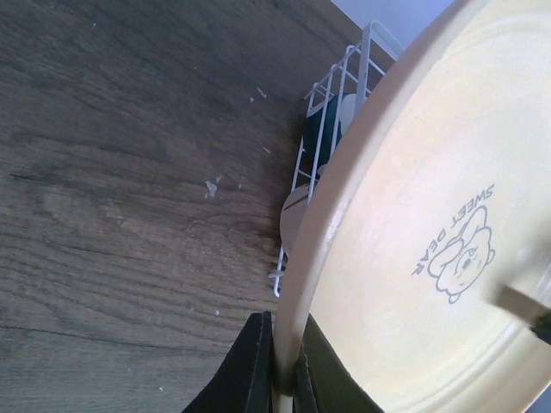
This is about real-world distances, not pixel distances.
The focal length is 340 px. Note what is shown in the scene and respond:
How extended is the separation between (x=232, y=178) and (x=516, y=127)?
258 millimetres

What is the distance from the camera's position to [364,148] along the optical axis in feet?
0.21

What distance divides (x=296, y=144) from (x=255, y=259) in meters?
0.15

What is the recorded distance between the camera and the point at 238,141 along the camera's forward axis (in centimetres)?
35.6

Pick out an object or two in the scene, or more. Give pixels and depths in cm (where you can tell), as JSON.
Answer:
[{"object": "rack", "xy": [331, 95]}, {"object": "dark mug", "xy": [327, 129], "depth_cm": 36.7}]

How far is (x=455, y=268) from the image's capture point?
0.14 metres

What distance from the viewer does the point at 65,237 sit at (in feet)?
0.79

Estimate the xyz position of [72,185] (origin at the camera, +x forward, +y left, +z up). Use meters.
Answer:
(0.252, 0.155, 0.018)

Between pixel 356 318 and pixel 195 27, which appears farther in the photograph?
pixel 195 27

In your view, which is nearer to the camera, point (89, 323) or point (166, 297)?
point (89, 323)

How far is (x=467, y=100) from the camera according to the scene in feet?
0.33

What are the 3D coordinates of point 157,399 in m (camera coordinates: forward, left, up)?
(0.258, 0.094, -0.147)

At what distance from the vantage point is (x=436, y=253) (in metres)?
0.12

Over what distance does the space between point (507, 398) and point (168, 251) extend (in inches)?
9.79

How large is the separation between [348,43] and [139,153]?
0.40 metres

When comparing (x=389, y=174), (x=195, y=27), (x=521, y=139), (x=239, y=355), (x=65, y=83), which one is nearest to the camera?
(x=239, y=355)

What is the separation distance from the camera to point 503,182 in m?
0.13

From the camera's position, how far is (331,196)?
0.07 metres
